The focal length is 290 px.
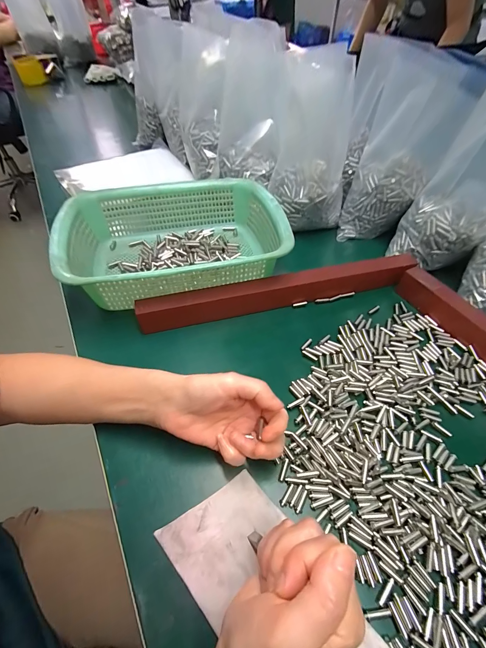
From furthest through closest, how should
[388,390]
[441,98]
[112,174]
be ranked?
1. [112,174]
2. [441,98]
3. [388,390]

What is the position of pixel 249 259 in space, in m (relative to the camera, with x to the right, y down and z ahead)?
(0.009, -0.074, 0.361)

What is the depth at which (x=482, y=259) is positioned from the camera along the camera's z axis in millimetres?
379

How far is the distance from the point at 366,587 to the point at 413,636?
0.04m

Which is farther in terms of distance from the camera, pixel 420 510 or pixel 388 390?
pixel 388 390

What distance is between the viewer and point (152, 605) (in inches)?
7.54

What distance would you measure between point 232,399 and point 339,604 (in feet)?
0.48

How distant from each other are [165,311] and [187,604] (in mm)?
288

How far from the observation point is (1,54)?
1.68 metres

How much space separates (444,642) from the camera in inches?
6.62

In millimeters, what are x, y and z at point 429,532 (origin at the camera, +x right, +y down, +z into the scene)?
(159, 178, 216)

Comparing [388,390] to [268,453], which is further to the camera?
[388,390]

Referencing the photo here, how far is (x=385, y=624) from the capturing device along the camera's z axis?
0.591 ft

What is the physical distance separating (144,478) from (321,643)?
0.20 meters

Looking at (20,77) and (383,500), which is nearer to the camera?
(383,500)

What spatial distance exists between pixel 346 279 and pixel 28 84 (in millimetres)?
1462

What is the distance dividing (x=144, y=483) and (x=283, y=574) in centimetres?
16.4

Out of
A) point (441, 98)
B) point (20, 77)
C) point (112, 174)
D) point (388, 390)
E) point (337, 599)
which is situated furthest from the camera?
point (20, 77)

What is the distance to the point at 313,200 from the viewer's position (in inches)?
18.88

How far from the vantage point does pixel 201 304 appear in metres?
0.37

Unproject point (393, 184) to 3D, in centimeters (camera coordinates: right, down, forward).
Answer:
(23.5, -21.0, 46.9)

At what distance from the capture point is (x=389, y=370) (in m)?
0.33

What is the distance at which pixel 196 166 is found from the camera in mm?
658
